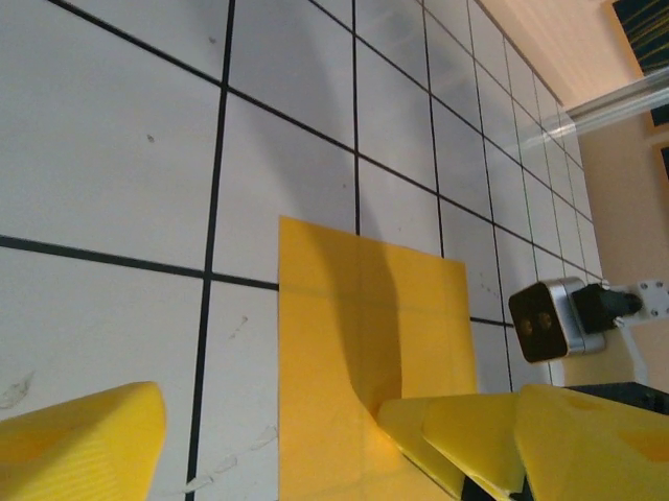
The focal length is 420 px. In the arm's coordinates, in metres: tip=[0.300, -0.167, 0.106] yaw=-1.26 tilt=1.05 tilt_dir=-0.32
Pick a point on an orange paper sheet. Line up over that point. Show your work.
Orange paper sheet: pixel (374, 331)
Where the gripper would land: (157, 395)
Gap right in the image ≈ 0.129 m
Gap up in the image ≈ 0.036 m
Image right, in the arm's axes = (cos(yaw), sin(yaw)) = (cos(-1.26), sin(-1.26)) = (0.306, -0.952)
Image up, in the arm's axes = (-sin(yaw), cos(yaw)) = (0.952, 0.306)
Move = gap right × image right + gap up × image up = 0.129 × (0.306, -0.952) + 0.036 × (0.952, 0.306) = (0.074, -0.112) m
New position = tip + move = (0.300, -0.167) + (0.074, -0.112) = (0.374, -0.279) m
Distance to move = √(0.074² + (-0.112)²) = 0.134 m
Lined up before the move (within 0.02 m)? 0.134 ≥ 0.02, so no
